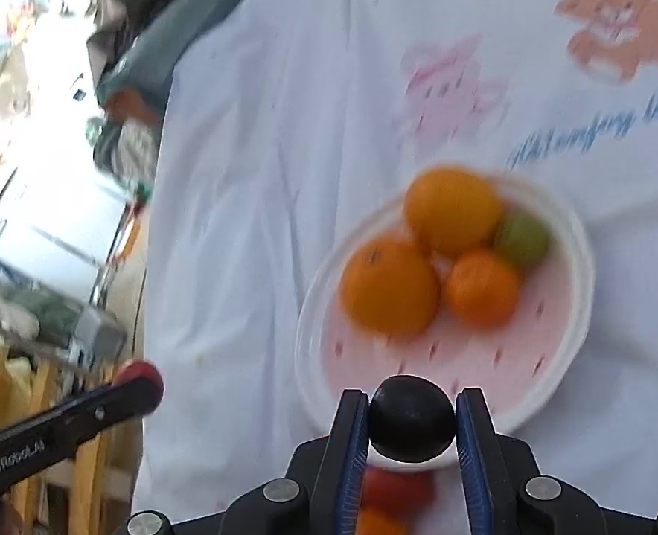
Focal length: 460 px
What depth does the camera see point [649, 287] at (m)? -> 0.187 m
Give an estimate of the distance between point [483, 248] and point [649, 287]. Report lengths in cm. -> 9.5 cm
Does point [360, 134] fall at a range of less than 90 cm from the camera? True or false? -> True
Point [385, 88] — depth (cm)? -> 42.5 cm
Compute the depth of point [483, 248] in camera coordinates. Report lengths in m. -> 0.247 m
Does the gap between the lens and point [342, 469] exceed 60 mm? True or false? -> True
